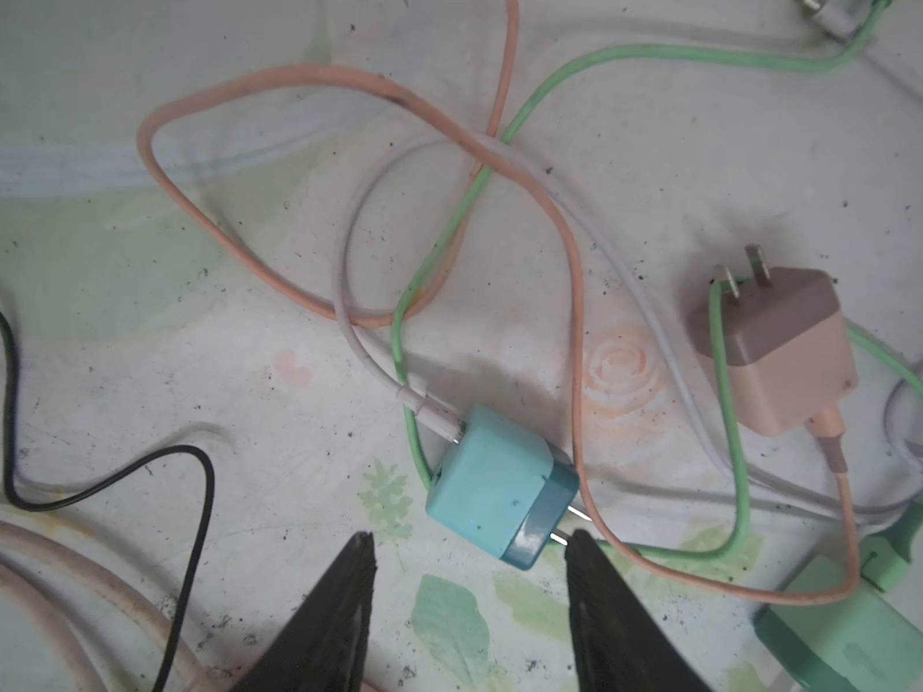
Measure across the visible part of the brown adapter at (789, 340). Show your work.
Real span: about 4.2 cm
Edges: (726, 351), (846, 332)
Span in the image = sqrt((846 - 726)^2 + (351 - 332)^2) = 121 px
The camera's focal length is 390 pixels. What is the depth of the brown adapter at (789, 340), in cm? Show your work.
Depth = focal length * real span / span in the image = 390 * 4.2 / 121 = 13.5 cm
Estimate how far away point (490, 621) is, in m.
0.173
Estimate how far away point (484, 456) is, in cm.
13.6
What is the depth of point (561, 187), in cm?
15.5
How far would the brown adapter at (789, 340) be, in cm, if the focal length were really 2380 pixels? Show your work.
Depth = focal length * real span / span in the image = 2380 * 4.2 / 121 = 82.6 cm
